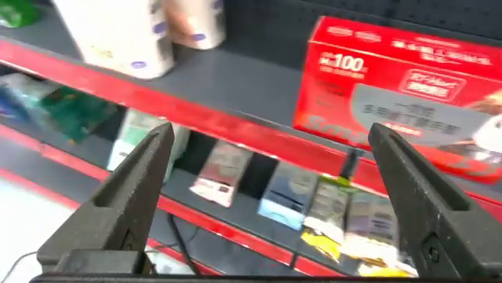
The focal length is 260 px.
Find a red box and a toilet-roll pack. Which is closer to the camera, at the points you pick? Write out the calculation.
Red box: pixel (408, 86), depth ≈ 24.9 cm
Toilet-roll pack: pixel (118, 31), depth ≈ 36.1 cm
Depths: 24.9 < 36.1
Closer to the camera: red box
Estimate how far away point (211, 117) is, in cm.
37.5
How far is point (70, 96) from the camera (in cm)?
76.6
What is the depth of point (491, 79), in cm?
22.1
